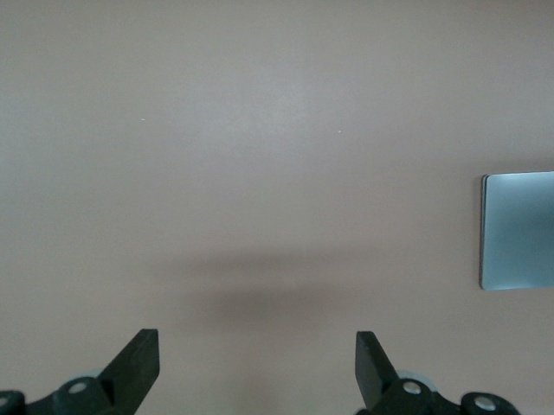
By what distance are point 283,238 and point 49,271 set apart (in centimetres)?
41.0

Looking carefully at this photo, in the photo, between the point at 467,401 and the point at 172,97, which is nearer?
the point at 467,401

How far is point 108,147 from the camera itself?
55.8cm

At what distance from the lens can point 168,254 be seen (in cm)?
58.1

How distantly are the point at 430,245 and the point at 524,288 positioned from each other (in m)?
0.193

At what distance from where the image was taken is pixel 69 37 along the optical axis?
0.537m

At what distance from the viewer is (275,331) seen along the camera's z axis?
1.971 feet

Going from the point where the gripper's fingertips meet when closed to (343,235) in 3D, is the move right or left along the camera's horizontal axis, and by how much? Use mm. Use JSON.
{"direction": "right", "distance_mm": 121}

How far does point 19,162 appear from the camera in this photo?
1.824 ft

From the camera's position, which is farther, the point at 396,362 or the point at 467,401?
the point at 396,362

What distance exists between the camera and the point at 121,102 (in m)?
0.551

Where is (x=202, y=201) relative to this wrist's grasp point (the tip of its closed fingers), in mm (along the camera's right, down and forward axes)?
(-120, -78, 408)

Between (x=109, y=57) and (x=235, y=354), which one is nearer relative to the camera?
(x=109, y=57)

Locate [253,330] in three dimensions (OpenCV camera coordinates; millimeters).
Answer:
(-47, 214, 600)

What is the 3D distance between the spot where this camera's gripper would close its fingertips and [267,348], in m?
0.478

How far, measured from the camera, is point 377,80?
560 millimetres

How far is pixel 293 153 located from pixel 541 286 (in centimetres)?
51.0

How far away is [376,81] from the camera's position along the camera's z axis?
560 mm

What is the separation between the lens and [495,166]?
58.2cm

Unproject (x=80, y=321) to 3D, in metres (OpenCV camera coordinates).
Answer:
(-0.352, 0.195, 0.588)

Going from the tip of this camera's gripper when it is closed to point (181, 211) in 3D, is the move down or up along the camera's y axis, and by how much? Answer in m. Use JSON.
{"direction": "up", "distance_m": 0.062}

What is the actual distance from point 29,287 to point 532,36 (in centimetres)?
96.0

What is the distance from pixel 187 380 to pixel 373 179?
19.36 inches

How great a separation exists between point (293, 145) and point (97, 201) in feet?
1.135

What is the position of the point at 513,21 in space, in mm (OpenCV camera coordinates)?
(390, -318, 556)
